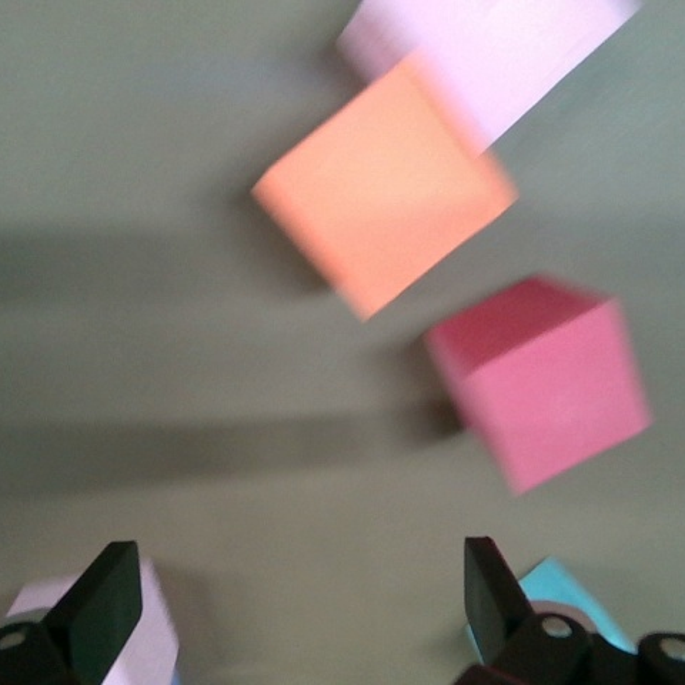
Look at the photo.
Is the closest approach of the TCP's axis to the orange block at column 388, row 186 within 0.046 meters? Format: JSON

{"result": false}

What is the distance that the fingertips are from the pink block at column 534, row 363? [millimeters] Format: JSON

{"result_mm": 109}

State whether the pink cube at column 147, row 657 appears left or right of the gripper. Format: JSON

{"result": "left"}

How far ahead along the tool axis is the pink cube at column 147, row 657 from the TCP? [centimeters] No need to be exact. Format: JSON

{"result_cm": 8}

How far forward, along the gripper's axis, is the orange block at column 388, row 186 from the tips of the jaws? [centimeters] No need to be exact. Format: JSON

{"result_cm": 3}

